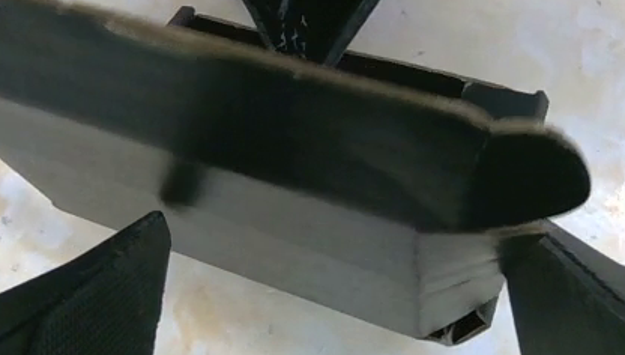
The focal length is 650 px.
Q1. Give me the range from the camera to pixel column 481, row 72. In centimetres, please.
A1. 24.6 cm

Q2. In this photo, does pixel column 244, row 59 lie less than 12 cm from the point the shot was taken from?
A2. yes

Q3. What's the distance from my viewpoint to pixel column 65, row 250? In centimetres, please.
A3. 25.6 cm

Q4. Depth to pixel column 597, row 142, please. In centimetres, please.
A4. 23.5 cm

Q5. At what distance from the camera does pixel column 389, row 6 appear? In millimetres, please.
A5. 256 mm

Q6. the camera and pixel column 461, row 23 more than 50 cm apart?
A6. no

